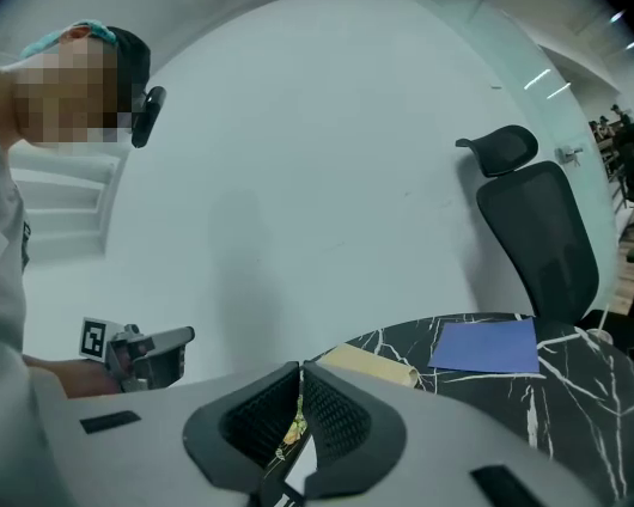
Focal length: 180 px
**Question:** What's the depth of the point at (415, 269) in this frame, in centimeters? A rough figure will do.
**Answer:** Close to 57 centimeters.

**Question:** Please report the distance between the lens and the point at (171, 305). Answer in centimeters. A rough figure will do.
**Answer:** It's about 66 centimeters away.

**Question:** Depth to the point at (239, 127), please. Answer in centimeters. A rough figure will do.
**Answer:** It's 60 centimeters away.

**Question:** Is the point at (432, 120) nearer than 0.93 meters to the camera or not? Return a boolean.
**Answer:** true

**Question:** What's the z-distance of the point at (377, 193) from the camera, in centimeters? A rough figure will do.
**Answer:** 58 centimeters, roughly.

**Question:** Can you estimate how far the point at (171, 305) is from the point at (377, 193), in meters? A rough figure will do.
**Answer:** 0.97 meters or so.

